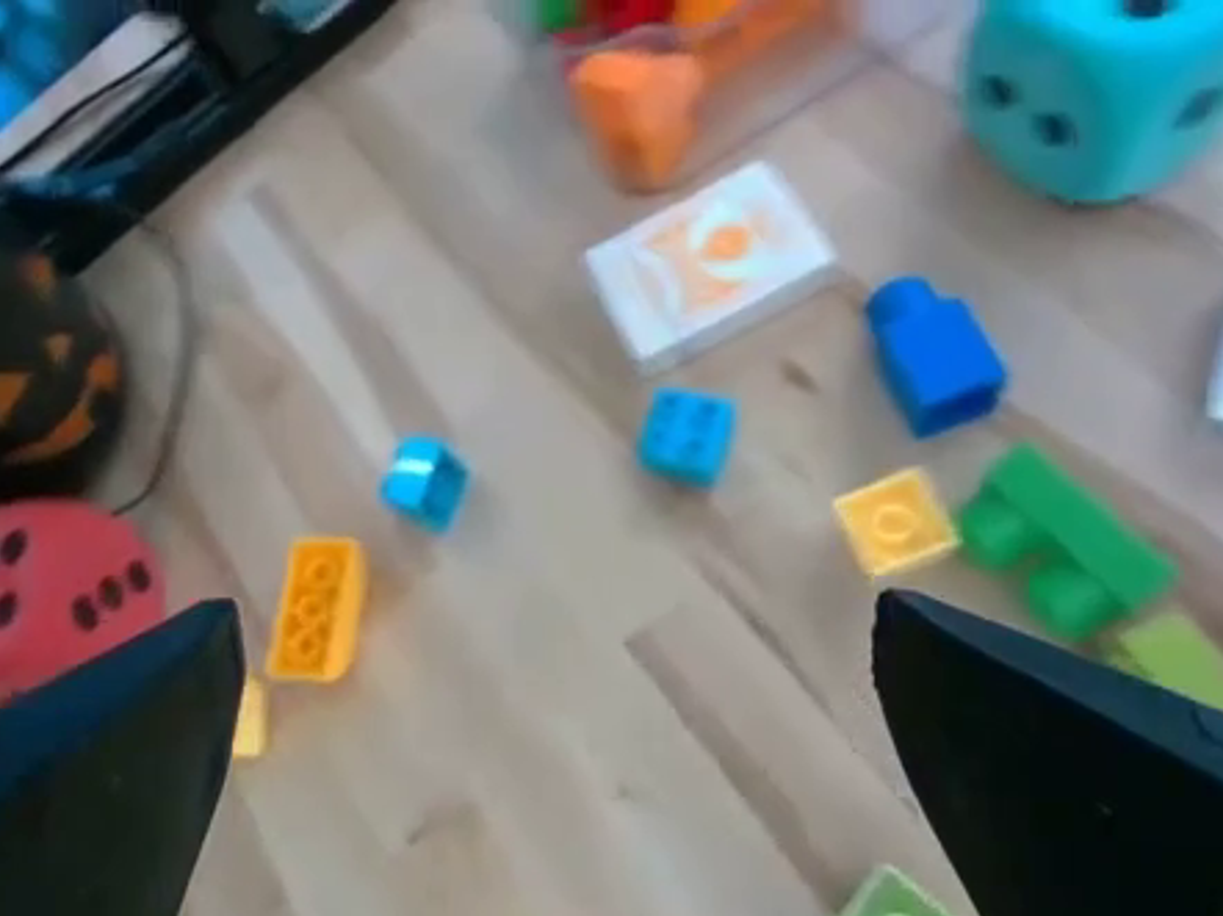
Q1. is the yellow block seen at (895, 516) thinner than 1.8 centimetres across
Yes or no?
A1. no

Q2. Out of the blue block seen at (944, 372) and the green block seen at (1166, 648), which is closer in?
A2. the green block

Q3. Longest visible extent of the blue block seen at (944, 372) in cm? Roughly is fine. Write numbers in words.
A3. six centimetres

